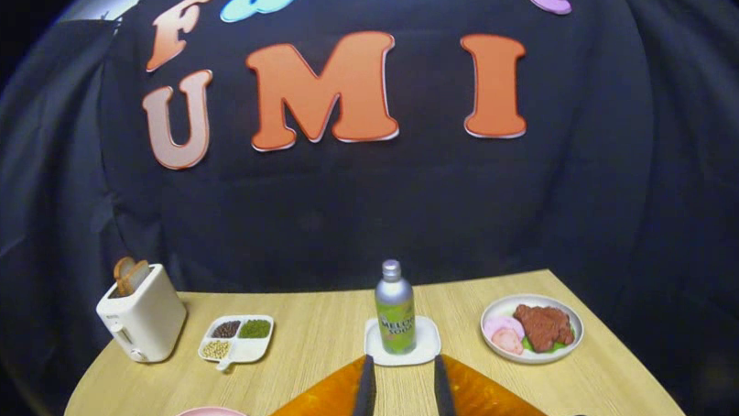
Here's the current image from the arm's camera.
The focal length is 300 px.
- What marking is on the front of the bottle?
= The bottle has the words "MELON SODA" printed on it.
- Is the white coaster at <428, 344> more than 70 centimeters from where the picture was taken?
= No.
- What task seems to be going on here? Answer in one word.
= Grasping
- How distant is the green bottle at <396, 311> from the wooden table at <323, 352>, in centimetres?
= 19.0
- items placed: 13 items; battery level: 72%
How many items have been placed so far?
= So far, 13 items have been placed.
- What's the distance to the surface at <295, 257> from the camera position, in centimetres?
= 81.0
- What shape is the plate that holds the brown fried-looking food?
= Round
